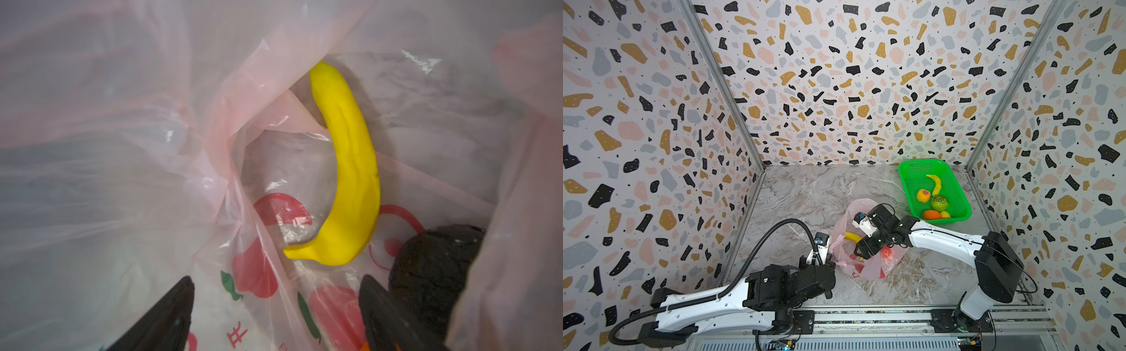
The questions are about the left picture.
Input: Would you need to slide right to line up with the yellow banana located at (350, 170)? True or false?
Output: True
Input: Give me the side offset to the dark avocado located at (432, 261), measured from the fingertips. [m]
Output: Right by 0.096 m
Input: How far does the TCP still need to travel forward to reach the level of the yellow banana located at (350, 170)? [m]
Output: Roughly 0.065 m
